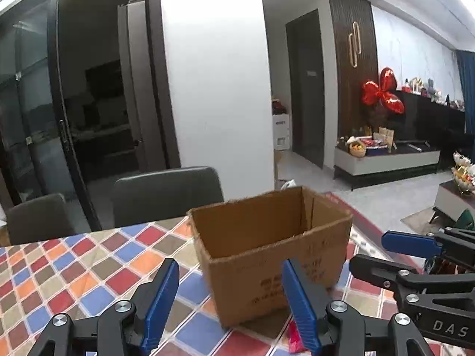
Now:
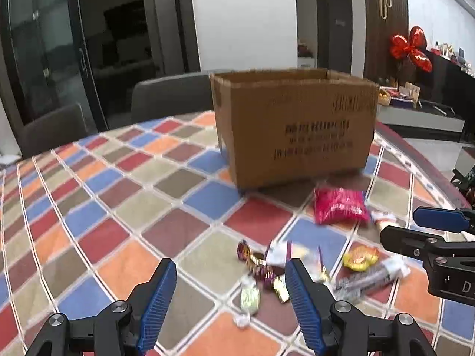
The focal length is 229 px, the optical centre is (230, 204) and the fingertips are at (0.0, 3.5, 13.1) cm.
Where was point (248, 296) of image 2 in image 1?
out of view
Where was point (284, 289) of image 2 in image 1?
out of view
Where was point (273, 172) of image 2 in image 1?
[252, 310]
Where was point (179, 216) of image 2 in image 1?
[173, 350]
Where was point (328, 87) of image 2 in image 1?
[301, 240]
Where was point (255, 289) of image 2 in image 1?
out of view
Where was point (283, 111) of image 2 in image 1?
[259, 271]
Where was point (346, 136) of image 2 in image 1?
[319, 270]
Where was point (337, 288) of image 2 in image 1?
out of view
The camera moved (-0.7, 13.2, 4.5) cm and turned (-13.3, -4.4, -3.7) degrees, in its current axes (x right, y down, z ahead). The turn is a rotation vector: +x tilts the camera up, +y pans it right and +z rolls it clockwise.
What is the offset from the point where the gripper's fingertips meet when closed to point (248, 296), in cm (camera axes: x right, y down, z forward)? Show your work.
Match in image 1: out of view, so can't triangulate
Depth ≈ 19.9 cm
Right of the camera ≈ 1.6 cm
Down from the camera ≈ 8.5 cm
From the fingertips = (right, down, depth) - fingertips = (1.6, 8.5, 19.9) - (0.0, 3.5, 13.1) = (1.6, 5.0, 6.8) cm
Would the fingertips close on that exact spot? no
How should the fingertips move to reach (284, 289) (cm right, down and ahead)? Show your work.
Match in image 1: out of view, so can't triangulate
Depth ≈ 20.4 cm
Right of the camera ≈ 5.2 cm
Down from the camera ≈ 8.1 cm
From the fingertips = (right, down, depth) - fingertips = (5.2, 8.1, 20.4) - (0.0, 3.5, 13.1) = (5.2, 4.6, 7.3) cm
Would the fingertips close on that exact spot? no
